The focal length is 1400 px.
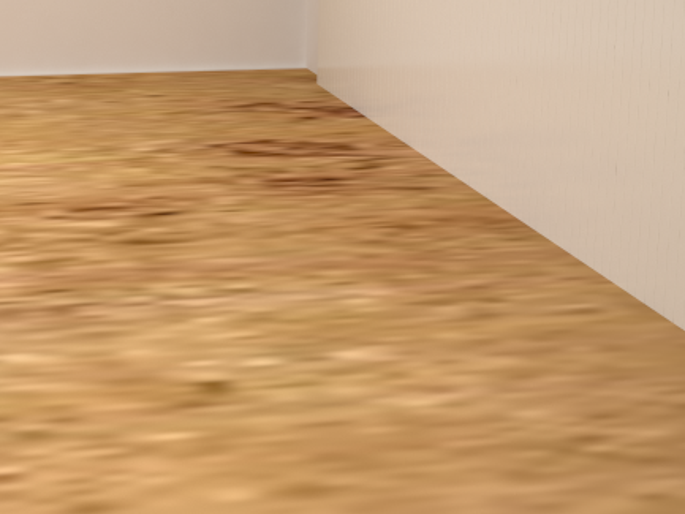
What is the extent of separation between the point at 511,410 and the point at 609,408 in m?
0.23

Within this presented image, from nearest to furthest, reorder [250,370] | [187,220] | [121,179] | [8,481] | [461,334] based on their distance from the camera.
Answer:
[8,481] → [250,370] → [461,334] → [187,220] → [121,179]

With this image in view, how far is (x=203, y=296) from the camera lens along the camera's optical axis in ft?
13.3

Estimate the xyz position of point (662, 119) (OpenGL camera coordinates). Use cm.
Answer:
(88, 39, -399)

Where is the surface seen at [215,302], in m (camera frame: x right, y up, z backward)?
(-0.36, -0.13, -4.02)

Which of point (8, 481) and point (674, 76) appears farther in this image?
point (674, 76)

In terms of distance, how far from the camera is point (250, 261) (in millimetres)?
4382

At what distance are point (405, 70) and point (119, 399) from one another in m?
2.87

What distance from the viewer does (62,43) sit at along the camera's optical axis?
7130mm

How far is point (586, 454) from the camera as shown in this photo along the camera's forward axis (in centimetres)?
324

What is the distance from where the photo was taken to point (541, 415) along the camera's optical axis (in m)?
3.42

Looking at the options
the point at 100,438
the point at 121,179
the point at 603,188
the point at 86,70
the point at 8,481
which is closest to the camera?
the point at 8,481

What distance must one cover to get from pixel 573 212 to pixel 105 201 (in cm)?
161

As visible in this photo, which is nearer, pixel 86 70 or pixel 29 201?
pixel 29 201

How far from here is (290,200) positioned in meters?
5.05

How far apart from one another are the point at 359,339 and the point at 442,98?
1.94 m

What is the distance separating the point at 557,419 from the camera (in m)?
3.40

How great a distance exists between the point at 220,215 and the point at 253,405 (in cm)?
155

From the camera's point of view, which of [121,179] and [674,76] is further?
[121,179]

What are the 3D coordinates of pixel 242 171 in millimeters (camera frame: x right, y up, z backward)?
(-382, 326, -5411)

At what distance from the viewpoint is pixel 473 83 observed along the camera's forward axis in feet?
17.1

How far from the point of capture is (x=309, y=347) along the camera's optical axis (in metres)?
3.74

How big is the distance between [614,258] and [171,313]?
4.43 ft
